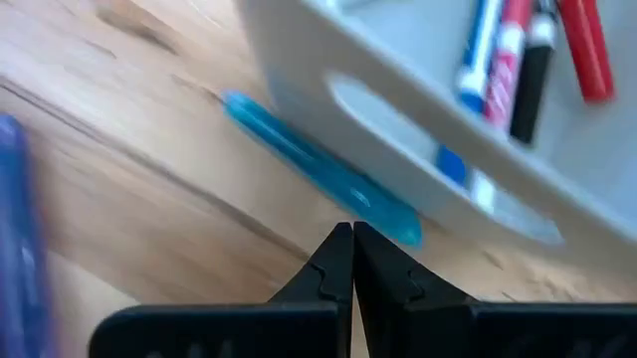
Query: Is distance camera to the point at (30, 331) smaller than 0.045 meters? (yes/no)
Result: no
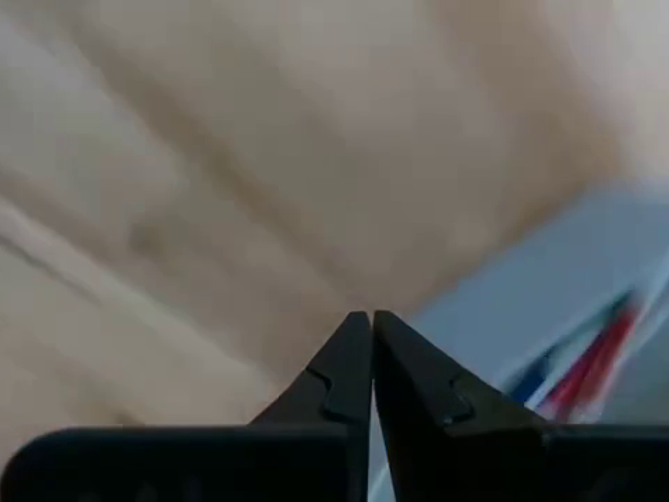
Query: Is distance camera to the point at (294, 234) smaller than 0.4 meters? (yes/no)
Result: yes
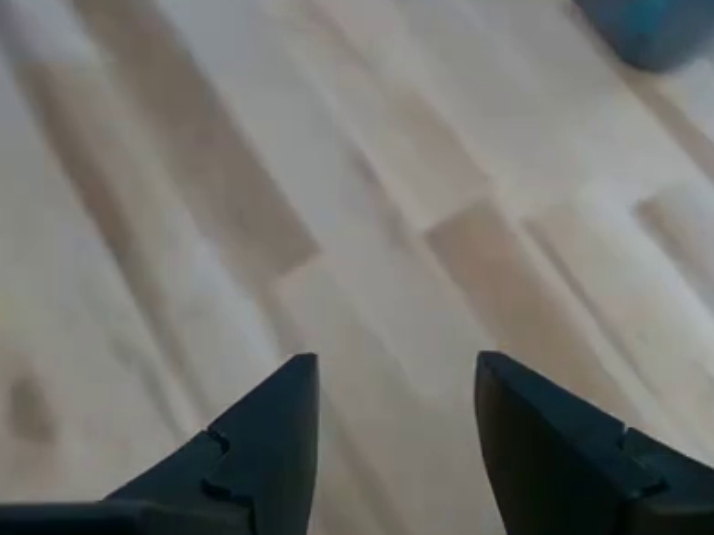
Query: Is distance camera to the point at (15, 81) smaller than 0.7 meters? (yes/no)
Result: yes
